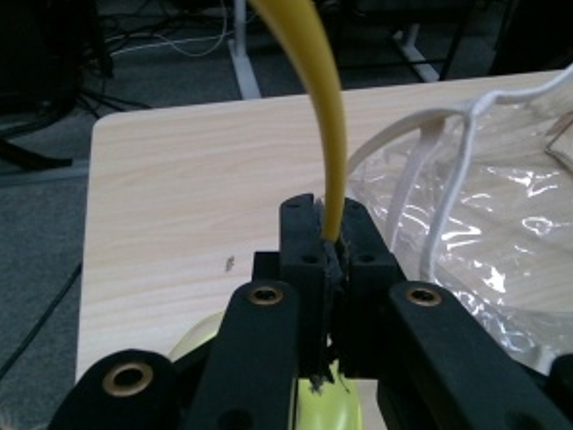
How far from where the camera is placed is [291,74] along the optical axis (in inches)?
69.43

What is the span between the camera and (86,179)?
129.8 cm

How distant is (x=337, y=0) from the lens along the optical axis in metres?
1.315

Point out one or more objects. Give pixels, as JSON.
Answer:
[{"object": "yellow band", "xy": [328, 122]}]

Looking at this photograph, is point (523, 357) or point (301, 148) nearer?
point (523, 357)

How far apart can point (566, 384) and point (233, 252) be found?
0.297 meters

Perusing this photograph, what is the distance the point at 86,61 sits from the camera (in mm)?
1718

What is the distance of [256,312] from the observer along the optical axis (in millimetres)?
70

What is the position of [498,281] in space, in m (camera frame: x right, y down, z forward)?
(0.172, 0.054, 0.342)

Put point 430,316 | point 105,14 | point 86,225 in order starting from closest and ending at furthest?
1. point 430,316
2. point 86,225
3. point 105,14

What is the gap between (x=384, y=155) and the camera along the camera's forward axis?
0.434 metres

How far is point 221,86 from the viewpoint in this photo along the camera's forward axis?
1.704 m

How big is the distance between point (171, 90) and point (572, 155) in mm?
1511

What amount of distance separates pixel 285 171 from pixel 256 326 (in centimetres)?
35.0

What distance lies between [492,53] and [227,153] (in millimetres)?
2055

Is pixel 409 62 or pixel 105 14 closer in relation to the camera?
pixel 409 62

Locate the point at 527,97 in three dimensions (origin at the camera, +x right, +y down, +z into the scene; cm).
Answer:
(11.8, -5.8, 20.6)

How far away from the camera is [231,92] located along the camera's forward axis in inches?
66.12
